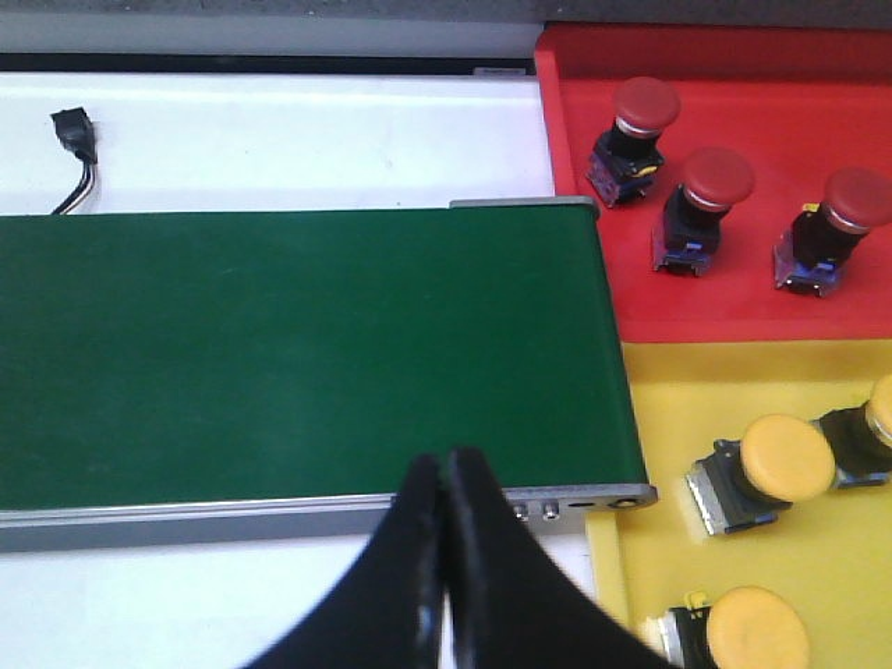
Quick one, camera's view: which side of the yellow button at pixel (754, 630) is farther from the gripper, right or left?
Right.
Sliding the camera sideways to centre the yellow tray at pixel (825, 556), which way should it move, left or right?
Right.
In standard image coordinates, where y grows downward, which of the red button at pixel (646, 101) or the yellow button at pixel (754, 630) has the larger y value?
The yellow button.
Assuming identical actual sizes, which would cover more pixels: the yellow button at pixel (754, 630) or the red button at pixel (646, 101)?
The yellow button.
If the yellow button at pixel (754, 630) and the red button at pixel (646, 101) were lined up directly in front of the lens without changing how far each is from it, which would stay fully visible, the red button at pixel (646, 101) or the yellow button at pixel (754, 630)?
The yellow button.
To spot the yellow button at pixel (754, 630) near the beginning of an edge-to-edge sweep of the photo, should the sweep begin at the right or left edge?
Right.
